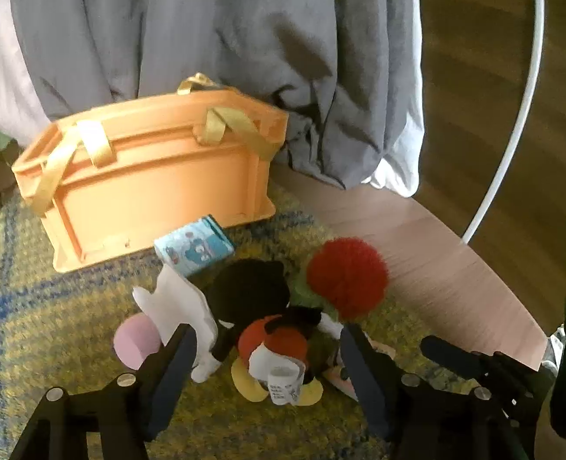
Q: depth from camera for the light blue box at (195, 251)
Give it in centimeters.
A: Looks like 25.2 cm.
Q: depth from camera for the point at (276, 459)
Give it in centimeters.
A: Looks like 13.6 cm.
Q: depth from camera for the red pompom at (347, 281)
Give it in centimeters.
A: Looks like 21.4 cm.
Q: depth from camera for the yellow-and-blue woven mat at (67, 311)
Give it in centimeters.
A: Looks like 19.6 cm.
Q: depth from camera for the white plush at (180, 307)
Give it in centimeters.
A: Looks like 20.7 cm.
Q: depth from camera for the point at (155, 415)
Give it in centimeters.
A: Looks like 5.8 cm.
